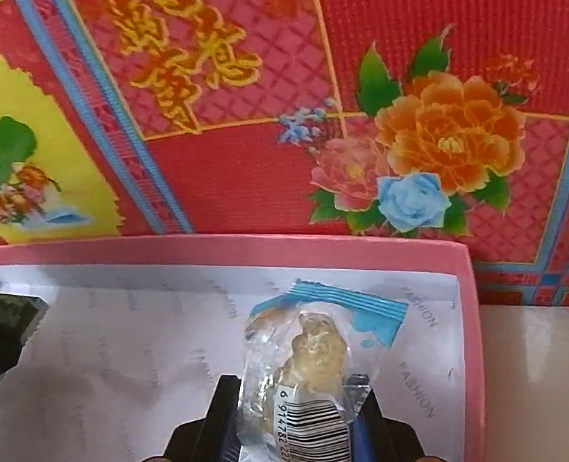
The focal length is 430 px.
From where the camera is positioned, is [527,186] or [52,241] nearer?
[527,186]

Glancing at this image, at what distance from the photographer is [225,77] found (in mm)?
111

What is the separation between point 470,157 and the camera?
11.2 centimetres

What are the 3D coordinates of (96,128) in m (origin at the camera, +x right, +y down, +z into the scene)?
(-0.064, -0.036, 0.133)

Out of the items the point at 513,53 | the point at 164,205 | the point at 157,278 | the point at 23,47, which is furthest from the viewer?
the point at 157,278

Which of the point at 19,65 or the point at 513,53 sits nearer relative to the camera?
the point at 513,53

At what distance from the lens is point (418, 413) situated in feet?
0.422

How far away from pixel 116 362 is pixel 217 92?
0.413ft

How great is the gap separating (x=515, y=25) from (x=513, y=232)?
0.238ft

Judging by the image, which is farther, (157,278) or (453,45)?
(157,278)

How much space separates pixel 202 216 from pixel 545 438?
14.8 centimetres

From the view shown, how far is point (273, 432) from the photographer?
9.4 cm

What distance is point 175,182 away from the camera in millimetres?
147

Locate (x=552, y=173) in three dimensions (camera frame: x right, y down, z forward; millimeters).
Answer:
(78, -19, 107)

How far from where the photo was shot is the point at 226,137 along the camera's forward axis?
12.7cm

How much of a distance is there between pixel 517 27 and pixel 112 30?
10.3 centimetres

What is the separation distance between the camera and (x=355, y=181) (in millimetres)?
130

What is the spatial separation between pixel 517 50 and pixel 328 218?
0.083 metres

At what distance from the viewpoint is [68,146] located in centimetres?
14.1

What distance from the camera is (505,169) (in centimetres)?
11.2

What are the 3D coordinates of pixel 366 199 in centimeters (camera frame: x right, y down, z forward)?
(2.6, -1.0, 13.5)

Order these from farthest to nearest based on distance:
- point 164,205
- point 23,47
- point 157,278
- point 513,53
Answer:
point 157,278 → point 164,205 → point 23,47 → point 513,53

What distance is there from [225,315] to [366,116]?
104mm
